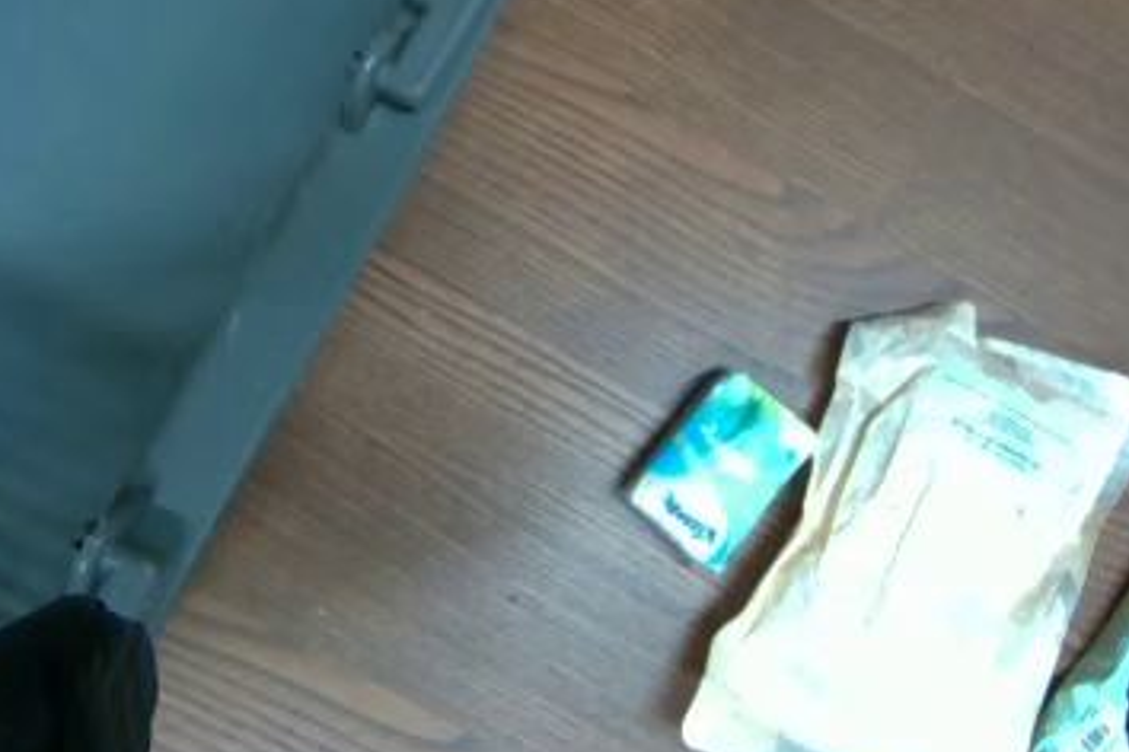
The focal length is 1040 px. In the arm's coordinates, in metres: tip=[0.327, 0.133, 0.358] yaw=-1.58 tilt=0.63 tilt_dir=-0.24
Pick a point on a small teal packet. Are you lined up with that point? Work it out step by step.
Small teal packet: at (735, 450)
Spot straight below the gripper: (484, 498)
Offset right in the image ≈ 0.103 m
Offset up in the image ≈ 0.023 m
Image right, in the arm's axes = (cos(yaw), sin(yaw)) = (cos(-1.58), sin(-1.58)) = (-0.009, -1.000)
Image up, in the arm's axes = (-sin(yaw), cos(yaw)) = (1.000, -0.009)
Move = offset right · image right + offset up · image up = 0.103 · (-0.009, -1.000) + 0.023 · (1.000, -0.009) = (0.022, -0.103) m
Goal = tip + move = (0.327, 0.133) + (0.022, -0.103) = (0.349, 0.030) m
Distance to move = √(0.022² + (-0.103)²) = 0.105 m
Lined up (within 0.02 m)? 0.105 ≥ 0.02, so no
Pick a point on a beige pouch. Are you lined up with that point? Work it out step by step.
Beige pouch: at (885, 658)
Spot straight below the gripper: (484, 498)
Offset right in the image ≈ 0.168 m
Offset up in the image ≈ -0.063 m
Image right, in the arm's axes = (cos(yaw), sin(yaw)) = (cos(-1.58), sin(-1.58)) = (-0.009, -1.000)
Image up, in the arm's axes = (-sin(yaw), cos(yaw)) = (1.000, -0.009)
Move = offset right · image right + offset up · image up = 0.168 · (-0.009, -1.000) + (-0.063) · (1.000, -0.009) = (-0.065, -0.167) m
Goal = tip + move = (0.327, 0.133) + (-0.065, -0.167) = (0.262, -0.034) m
Distance to move = √((-0.065)² + (-0.167)²) = 0.179 m
Lined up (within 0.02 m)? 0.179 ≥ 0.02, so no
